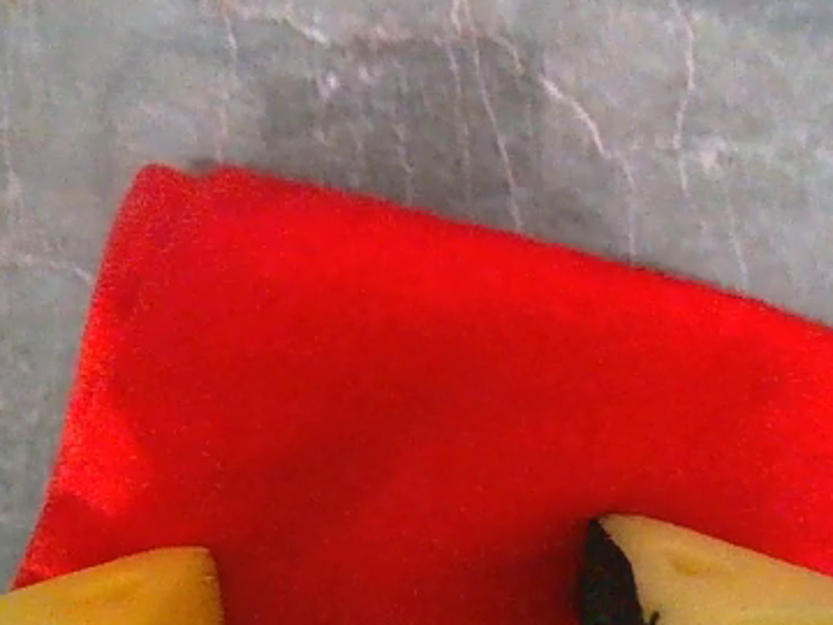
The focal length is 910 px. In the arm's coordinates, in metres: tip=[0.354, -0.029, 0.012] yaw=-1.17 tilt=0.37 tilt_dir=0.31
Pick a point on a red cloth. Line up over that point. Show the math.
Red cloth: at (373, 399)
Going straight down, the gripper lands at: (395, 563)
Gap right in the image ≈ -0.001 m
Gap up in the image ≈ 0.018 m
Image right, in the arm's axes = (cos(yaw), sin(yaw)) = (cos(-1.17), sin(-1.17)) = (0.390, -0.921)
Image up, in the arm's axes = (-sin(yaw), cos(yaw)) = (0.921, 0.390)
Move = gap right × image right + gap up × image up = -0.001 × (0.390, -0.921) + 0.018 × (0.921, 0.390) = (0.016, 0.008) m
Goal = tip + move = (0.354, -0.029) + (0.016, 0.008) = (0.370, -0.021) m
Distance to move = √(0.016² + 0.008²) = 0.018 m
Lined up to begin with (within 0.02 m)? 0.018 < 0.02, so yes
